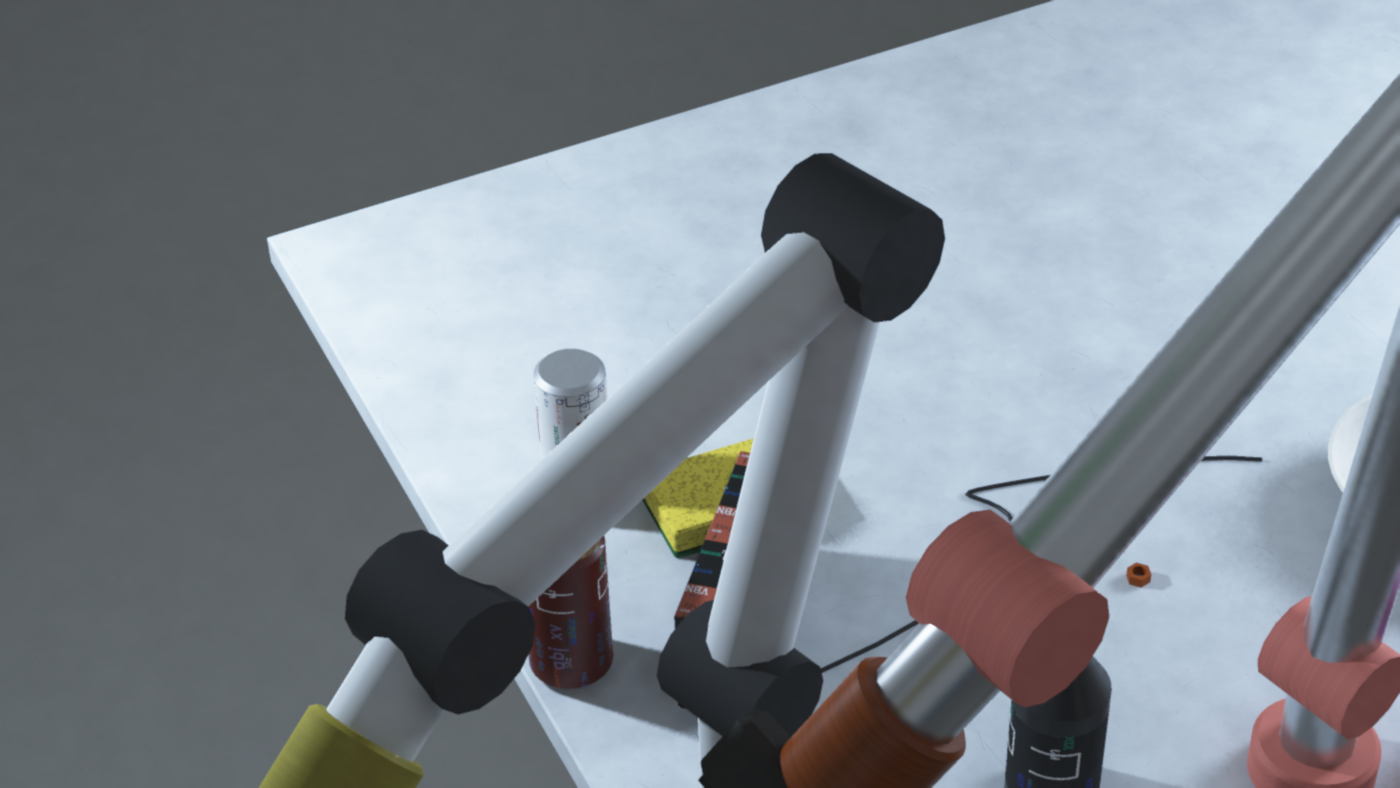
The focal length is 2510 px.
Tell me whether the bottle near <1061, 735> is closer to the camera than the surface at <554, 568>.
no
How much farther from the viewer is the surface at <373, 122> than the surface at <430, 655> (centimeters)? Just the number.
261
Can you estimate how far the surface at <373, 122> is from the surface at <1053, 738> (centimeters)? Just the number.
248
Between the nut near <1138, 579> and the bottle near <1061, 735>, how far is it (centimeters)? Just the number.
25
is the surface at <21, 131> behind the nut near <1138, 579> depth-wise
yes
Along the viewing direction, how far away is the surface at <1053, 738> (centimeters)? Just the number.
161
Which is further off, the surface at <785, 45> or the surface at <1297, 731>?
surface at <785, 45>
